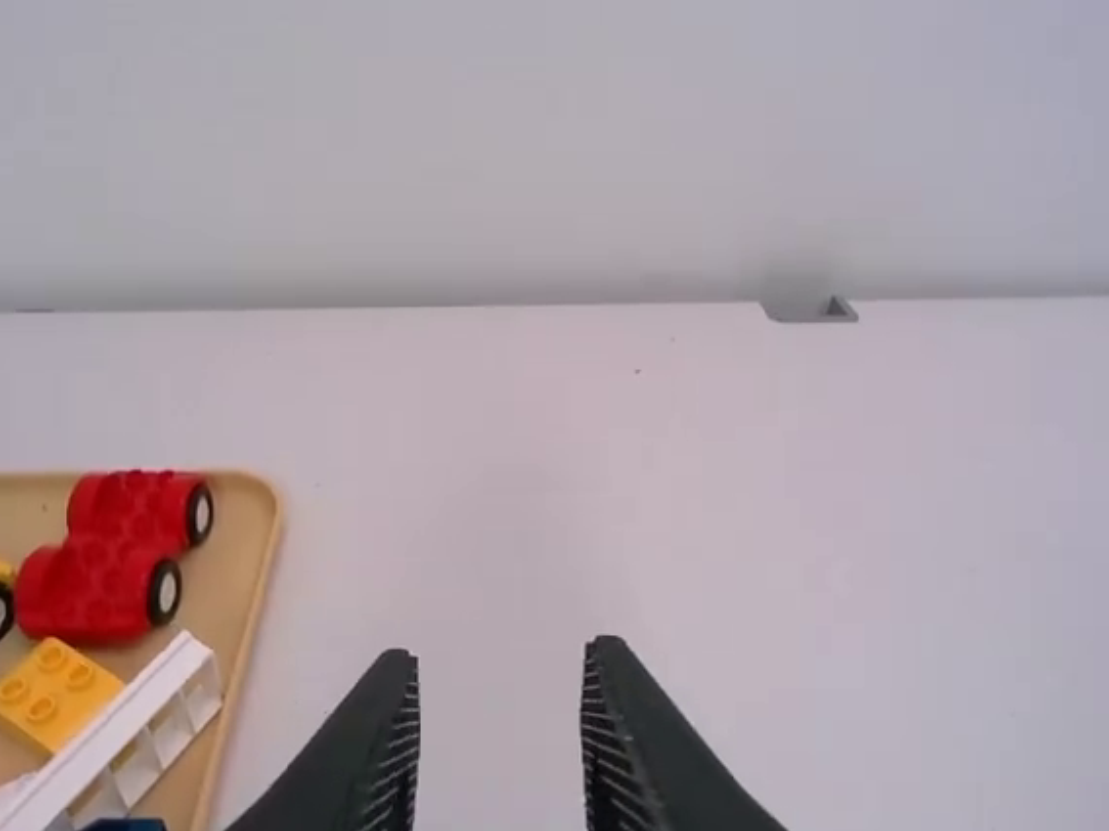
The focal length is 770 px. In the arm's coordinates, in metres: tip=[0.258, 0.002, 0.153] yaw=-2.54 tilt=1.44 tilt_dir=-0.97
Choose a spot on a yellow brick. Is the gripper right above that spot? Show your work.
Yellow brick: at (47, 695)
Where the gripper would land: below the image
Gap right in the image: about -0.171 m
Gap up in the image: about 0.117 m
Image right, in the arm's axes = (cos(yaw), sin(yaw)) = (cos(-2.54), sin(-2.54)) = (-0.824, -0.566)
Image up, in the arm's axes = (-sin(yaw), cos(yaw)) = (0.566, -0.824)
Move = gap right * image right + gap up * image up = -0.171 * (-0.824, -0.566) + 0.117 * (0.566, -0.824) = (0.207, 0.000) m
New position = tip + move = (0.258, 0.002) + (0.207, 0.000) = (0.465, 0.002) m
Distance to move = sqrt(0.207^2 + 0.000^2) = 0.207 m
Lined up (within 0.02 m)? 0.207 >= 0.02, so no
